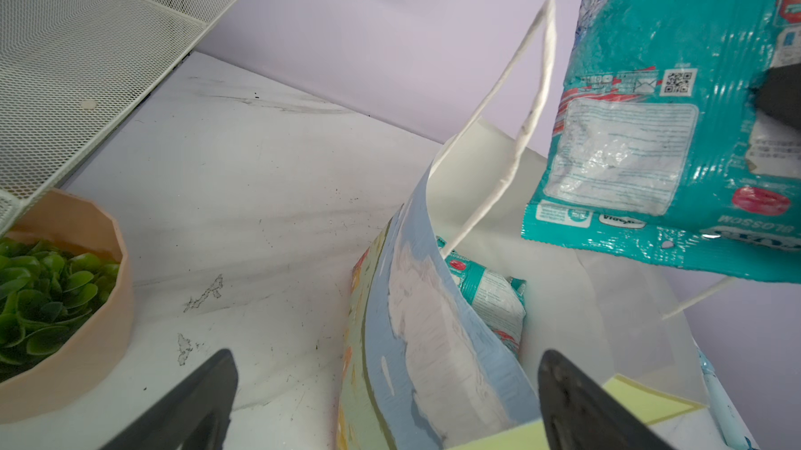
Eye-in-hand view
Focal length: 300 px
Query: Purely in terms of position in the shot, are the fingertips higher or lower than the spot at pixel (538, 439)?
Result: higher
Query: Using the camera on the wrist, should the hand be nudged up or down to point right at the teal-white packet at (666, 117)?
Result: up
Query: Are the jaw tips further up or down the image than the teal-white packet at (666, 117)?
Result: down
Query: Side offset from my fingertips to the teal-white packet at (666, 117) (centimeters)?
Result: 14.5 to the right
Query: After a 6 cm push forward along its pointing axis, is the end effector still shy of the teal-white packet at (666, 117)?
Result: yep
